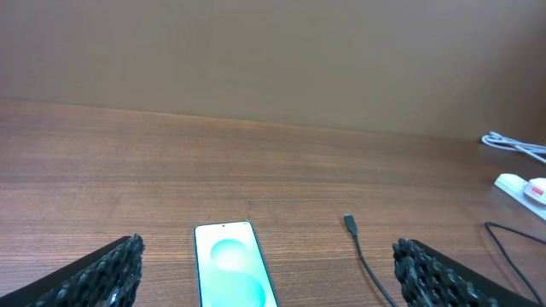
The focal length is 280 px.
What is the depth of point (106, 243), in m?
0.29
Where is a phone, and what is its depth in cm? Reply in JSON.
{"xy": [234, 282], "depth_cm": 26.6}
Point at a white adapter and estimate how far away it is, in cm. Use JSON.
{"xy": [527, 192], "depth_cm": 50.3}
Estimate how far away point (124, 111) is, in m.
0.56
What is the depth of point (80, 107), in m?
0.54
